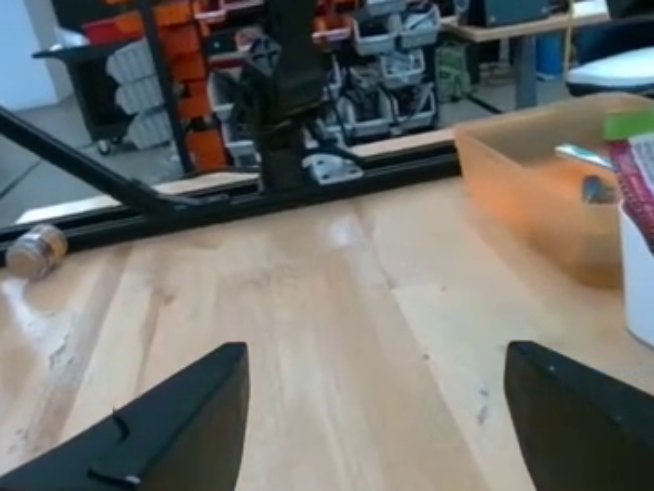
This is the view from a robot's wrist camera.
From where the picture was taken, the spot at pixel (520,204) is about 19 in away.
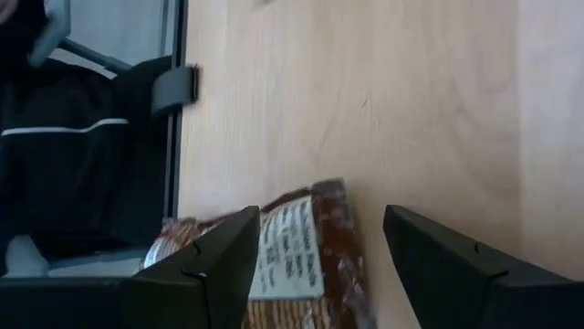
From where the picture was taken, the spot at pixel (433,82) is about 4 in away.
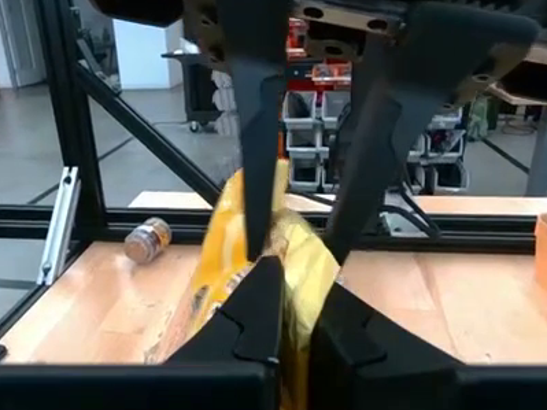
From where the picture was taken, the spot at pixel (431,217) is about 24 in away.
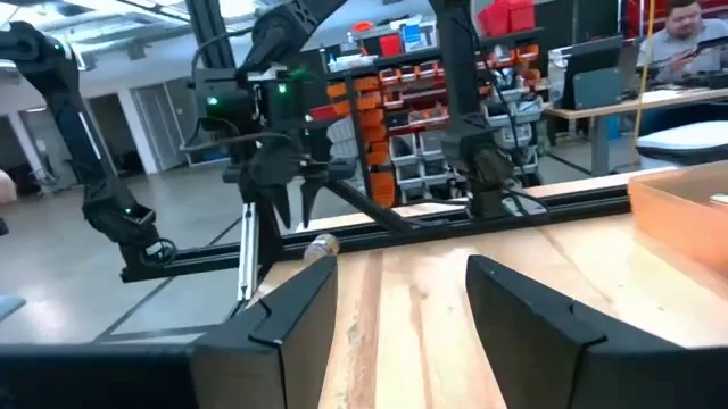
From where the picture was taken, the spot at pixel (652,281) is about 15 in away.
